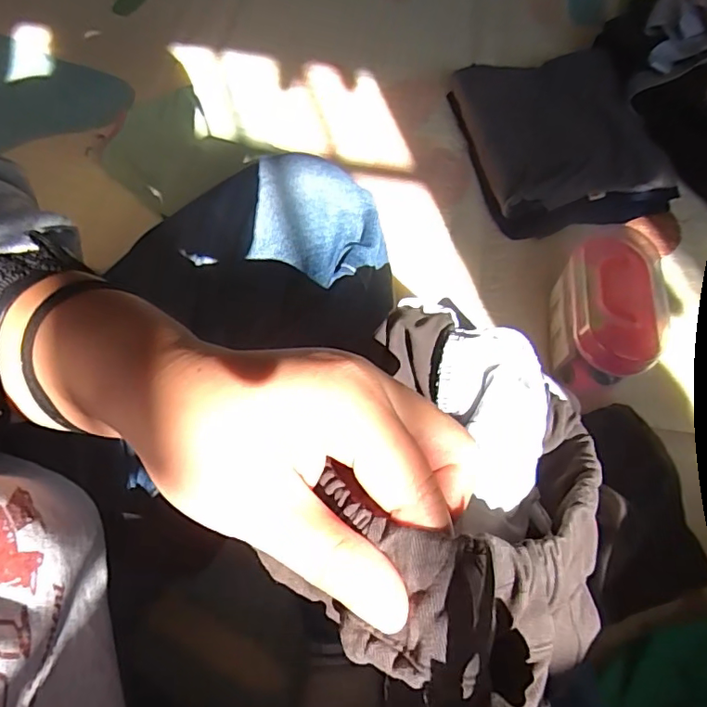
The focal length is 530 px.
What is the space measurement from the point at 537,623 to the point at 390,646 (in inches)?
2.35

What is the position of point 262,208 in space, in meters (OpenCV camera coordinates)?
(-0.059, -0.094, 0.347)

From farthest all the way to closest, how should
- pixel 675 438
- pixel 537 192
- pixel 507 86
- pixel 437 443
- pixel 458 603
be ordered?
pixel 507 86 > pixel 537 192 > pixel 675 438 > pixel 437 443 > pixel 458 603

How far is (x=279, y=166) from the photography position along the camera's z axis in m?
0.365

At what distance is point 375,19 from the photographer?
0.834 m

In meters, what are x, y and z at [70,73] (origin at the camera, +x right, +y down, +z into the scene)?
(-0.382, -0.378, 0.720)

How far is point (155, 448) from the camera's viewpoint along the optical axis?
0.157 metres

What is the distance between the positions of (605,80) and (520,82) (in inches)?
3.93

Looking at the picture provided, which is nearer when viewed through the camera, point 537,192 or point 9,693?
point 9,693

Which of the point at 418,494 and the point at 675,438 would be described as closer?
the point at 418,494

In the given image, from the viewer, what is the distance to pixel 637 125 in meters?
0.618

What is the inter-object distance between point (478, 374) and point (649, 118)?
0.560 metres

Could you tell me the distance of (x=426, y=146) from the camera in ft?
2.261

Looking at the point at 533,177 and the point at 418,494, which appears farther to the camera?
the point at 533,177

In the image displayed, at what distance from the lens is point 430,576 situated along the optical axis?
143 mm

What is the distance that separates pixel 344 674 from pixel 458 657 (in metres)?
0.270

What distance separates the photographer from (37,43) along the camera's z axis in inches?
29.85

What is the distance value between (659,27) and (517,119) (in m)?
0.189

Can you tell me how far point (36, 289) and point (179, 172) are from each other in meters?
0.462

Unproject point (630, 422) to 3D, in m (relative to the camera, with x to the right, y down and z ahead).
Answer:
(0.253, 0.063, 0.486)

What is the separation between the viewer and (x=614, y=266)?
0.481 m

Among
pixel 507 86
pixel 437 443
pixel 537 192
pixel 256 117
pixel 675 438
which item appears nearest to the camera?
pixel 437 443

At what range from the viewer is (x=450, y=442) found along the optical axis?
0.164 metres
